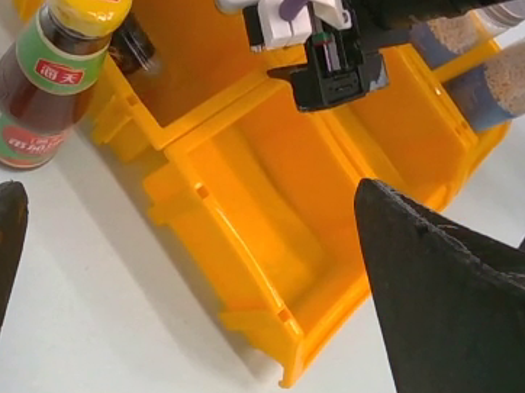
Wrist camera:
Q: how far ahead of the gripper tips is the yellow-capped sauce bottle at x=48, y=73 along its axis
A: about 0.105 meters
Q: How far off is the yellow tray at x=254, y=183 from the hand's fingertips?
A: about 0.307 meters
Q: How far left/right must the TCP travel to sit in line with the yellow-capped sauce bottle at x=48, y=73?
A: left 0.066 meters
